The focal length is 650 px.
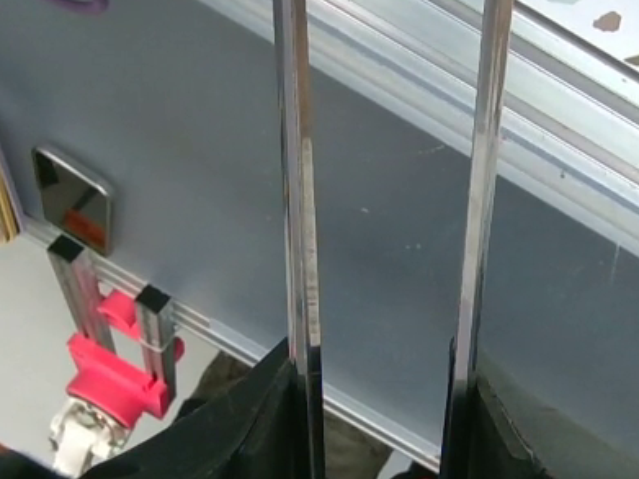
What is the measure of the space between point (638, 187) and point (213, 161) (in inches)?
11.06

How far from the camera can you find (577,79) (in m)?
0.273

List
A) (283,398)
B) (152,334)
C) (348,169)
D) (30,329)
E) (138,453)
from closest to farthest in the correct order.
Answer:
(138,453) < (283,398) < (348,169) < (152,334) < (30,329)

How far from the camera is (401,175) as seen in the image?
373mm

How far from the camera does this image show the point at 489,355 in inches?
18.68

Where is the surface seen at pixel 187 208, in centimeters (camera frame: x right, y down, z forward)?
(-10.6, -2.5, 53.7)

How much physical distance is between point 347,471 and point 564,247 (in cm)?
77.9

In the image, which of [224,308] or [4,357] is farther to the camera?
[4,357]

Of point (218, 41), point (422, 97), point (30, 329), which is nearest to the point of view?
point (422, 97)

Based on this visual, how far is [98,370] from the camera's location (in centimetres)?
93.7

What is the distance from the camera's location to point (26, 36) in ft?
1.508

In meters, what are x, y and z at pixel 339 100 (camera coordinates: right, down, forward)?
(0.011, -0.075, 0.353)

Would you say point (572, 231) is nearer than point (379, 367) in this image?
Yes

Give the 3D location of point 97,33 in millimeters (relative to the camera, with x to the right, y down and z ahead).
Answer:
(-136, -126, 416)

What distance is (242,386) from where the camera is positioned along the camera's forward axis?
0.354ft

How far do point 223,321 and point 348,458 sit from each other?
17.66 inches

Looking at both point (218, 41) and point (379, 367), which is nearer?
point (218, 41)

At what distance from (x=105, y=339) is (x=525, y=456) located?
0.925 meters

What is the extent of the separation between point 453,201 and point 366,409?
0.379m

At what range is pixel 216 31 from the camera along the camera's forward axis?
36.1 centimetres

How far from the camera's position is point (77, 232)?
2.192 feet

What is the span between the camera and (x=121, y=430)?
93.4cm

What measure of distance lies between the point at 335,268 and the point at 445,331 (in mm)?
96
